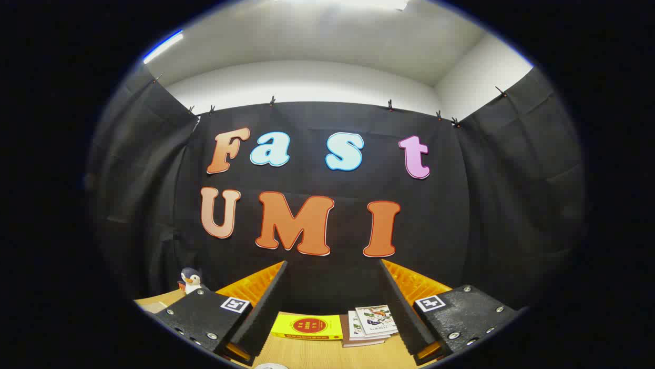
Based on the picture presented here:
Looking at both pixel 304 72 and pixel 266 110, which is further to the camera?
pixel 304 72

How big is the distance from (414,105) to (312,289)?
8.285 feet

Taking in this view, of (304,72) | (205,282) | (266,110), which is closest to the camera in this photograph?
(205,282)

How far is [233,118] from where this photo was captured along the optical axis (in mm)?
1051

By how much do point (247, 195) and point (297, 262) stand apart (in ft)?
1.541

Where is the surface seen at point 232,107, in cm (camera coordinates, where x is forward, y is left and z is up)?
(109.8, 76.3, 70.8)

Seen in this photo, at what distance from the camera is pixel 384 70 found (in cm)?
209.3

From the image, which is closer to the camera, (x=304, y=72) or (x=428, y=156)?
(x=428, y=156)

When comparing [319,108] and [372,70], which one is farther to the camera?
[372,70]

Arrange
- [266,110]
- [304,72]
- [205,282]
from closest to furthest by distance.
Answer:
1. [205,282]
2. [266,110]
3. [304,72]

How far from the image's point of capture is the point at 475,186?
2.552 ft

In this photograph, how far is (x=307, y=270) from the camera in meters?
0.716

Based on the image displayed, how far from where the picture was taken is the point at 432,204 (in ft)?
2.610

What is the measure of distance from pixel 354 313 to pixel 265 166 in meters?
0.938

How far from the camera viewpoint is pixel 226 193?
0.851m

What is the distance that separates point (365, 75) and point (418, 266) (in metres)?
2.668

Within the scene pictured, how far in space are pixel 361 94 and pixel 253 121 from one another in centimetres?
148.3

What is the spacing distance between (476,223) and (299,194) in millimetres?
1045

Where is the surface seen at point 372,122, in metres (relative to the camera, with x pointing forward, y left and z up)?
(0.976, -0.274, 0.436)

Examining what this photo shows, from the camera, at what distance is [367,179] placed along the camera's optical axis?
84.7cm

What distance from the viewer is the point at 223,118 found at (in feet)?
3.489

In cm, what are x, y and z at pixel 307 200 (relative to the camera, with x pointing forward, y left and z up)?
(82.0, 9.7, -8.6)

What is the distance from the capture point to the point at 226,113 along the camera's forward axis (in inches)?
42.45
